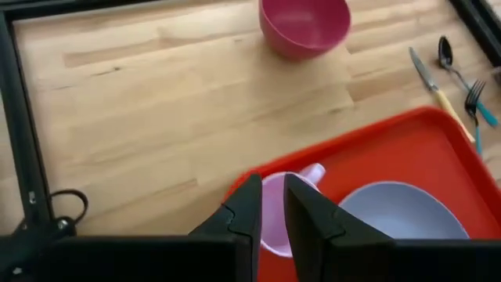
- pre-approach gripper alignment for the lavender plate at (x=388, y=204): Right: 195 millimeters, then down: 161 millimeters.
- the dark pink bowl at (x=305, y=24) offset from fingertips: Right: 84 millimeters, then up: 100 millimeters, then forward: 401 millimeters.
- the pink cup at (x=275, y=243) offset left or right of the jaws: Right: 14 millimeters.
- the lavender plate forward distance from tips along the approach axis: 231 millimeters.
- hand-cam up/down offset from the gripper axis to the pink cup at (x=275, y=243): Down: 135 millimeters.
- the pink cup at (x=275, y=243) axial distance ahead of gripper: 119 millimeters.
